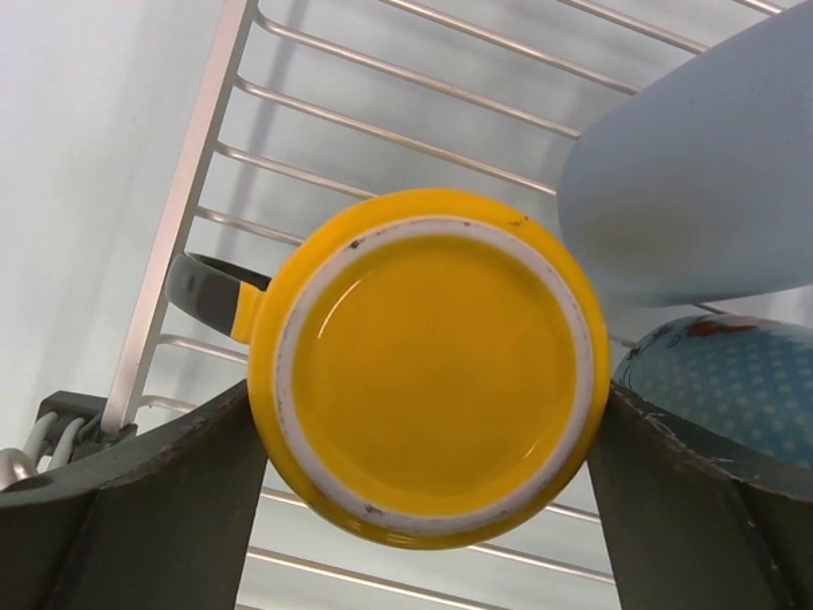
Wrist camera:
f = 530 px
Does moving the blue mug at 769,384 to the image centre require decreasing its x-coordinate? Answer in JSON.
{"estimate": "yes"}
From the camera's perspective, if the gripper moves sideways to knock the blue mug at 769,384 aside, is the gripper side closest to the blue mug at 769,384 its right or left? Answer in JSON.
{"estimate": "right"}
